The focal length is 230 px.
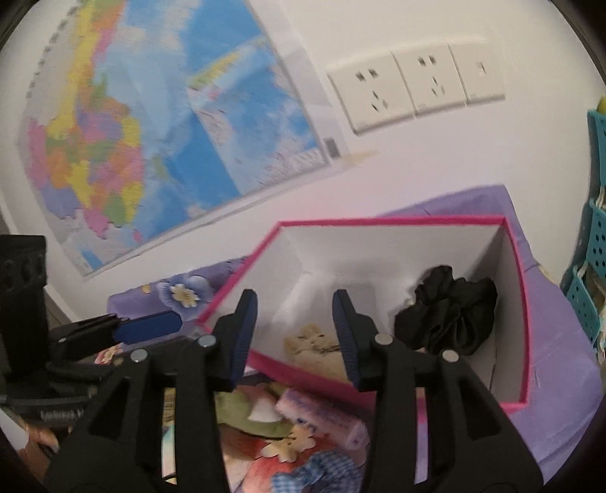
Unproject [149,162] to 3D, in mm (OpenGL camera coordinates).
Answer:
(-235, 123, -314)

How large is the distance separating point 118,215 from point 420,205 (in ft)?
1.834

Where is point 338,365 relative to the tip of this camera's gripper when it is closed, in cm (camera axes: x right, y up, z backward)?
(3.8, -7.5, -5.0)

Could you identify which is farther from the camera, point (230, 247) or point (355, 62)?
point (230, 247)

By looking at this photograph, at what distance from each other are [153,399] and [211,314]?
0.187 m

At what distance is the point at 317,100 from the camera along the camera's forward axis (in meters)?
0.246

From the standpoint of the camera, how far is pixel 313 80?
0.231 metres

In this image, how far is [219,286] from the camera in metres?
0.404

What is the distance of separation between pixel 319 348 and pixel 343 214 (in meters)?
0.191

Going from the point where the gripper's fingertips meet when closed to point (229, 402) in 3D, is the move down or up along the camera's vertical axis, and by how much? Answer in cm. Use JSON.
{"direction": "down", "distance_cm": 10.9}

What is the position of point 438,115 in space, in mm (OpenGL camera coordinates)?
(185, 156, -224)

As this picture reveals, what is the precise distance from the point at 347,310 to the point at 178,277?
431 millimetres

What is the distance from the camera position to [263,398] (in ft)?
0.601

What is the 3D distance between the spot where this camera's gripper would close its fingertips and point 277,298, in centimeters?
19.3

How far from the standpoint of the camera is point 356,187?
303 millimetres

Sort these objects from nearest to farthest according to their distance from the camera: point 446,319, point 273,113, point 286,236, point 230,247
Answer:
point 446,319 < point 273,113 < point 286,236 < point 230,247

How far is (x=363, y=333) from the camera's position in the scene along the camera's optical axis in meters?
0.083

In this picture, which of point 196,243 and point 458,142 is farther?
point 196,243

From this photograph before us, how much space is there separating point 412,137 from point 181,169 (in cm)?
33.2

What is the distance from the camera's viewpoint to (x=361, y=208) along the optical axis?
31.8cm

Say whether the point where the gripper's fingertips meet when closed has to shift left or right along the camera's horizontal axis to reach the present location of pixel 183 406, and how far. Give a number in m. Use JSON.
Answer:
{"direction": "left", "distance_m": 0.031}

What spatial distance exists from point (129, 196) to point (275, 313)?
34.2cm

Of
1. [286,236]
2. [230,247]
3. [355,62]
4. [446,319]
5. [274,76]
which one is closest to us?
[446,319]

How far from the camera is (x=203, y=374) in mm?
58

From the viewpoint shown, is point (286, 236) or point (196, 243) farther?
point (196, 243)

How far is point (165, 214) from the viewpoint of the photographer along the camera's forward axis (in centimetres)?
37.1

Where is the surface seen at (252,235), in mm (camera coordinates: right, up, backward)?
(-66, 3, -370)
